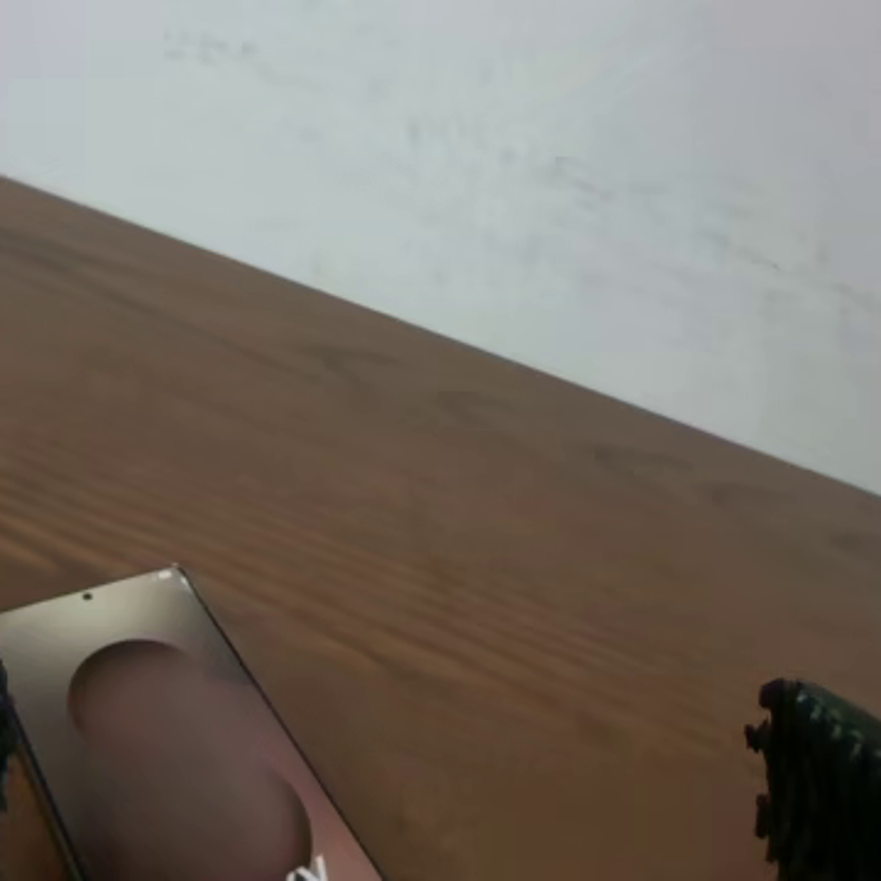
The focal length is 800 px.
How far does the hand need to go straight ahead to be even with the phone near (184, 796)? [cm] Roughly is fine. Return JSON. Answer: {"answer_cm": 10}
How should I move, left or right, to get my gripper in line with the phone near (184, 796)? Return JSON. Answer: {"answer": "left"}
